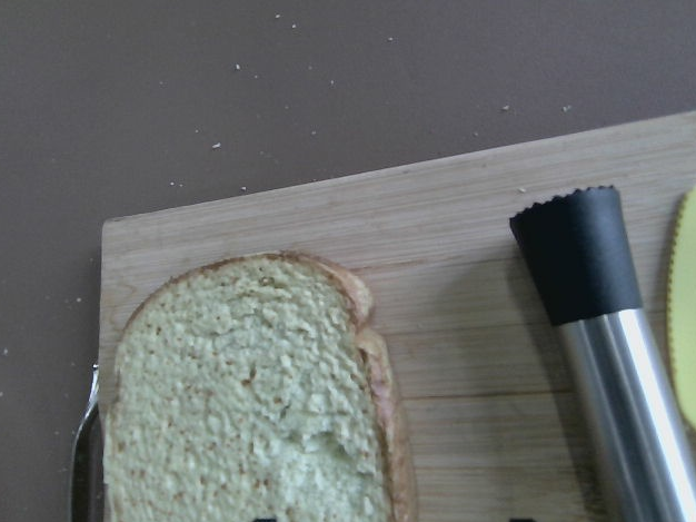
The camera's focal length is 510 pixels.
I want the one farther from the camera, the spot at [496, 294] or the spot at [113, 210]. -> the spot at [113, 210]
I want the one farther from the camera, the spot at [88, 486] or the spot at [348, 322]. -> the spot at [88, 486]
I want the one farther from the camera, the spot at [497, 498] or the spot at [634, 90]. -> the spot at [634, 90]
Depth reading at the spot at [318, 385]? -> around 17 cm
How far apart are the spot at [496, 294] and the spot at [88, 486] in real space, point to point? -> around 20 cm
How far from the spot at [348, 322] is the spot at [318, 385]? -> around 2 cm
